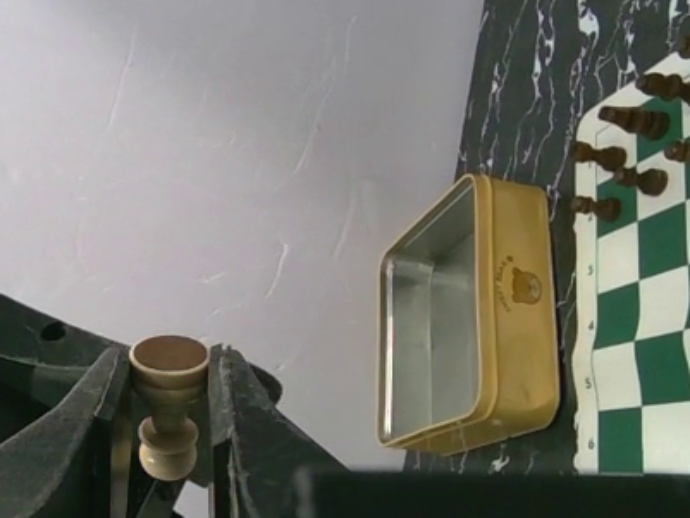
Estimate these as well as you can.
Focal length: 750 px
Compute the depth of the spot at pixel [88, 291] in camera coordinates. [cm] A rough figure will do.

68

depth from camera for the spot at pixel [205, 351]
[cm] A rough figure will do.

14

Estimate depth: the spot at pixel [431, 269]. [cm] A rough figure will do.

73

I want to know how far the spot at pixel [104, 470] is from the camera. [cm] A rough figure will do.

10

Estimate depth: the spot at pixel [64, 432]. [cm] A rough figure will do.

9

